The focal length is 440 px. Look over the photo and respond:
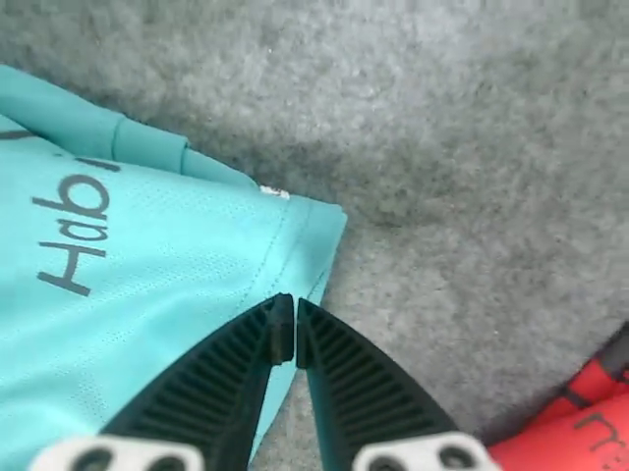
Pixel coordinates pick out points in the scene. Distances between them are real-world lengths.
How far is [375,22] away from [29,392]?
0.546ft

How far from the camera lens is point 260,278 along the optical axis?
0.14 m

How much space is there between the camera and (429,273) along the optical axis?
0.17 m

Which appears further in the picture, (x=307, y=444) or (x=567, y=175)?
(x=307, y=444)

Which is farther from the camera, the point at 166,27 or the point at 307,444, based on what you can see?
the point at 307,444

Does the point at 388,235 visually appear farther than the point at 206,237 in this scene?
Yes

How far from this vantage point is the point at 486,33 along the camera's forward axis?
0.14 meters

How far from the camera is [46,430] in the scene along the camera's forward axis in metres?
0.15

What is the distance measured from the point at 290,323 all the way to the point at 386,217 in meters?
0.06

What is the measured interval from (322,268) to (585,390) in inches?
4.71

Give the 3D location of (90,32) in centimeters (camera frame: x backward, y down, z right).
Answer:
(-13.7, -6.3, -7.2)

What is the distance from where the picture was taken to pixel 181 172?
13.8 cm

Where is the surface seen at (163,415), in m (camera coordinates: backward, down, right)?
(-0.083, 0.033, -0.030)

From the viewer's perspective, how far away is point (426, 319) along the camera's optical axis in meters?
0.17

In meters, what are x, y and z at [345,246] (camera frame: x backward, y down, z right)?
(-0.162, 0.004, 0.008)

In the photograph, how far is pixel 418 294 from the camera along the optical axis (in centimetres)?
17.0

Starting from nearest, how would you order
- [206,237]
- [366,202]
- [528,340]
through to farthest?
[206,237]
[366,202]
[528,340]

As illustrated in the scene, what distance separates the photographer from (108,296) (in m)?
0.14

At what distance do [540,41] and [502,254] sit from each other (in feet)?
0.24

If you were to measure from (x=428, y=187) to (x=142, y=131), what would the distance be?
9.6cm

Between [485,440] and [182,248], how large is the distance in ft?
0.50

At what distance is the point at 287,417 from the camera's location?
0.606ft

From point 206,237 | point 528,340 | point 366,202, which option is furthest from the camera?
point 528,340
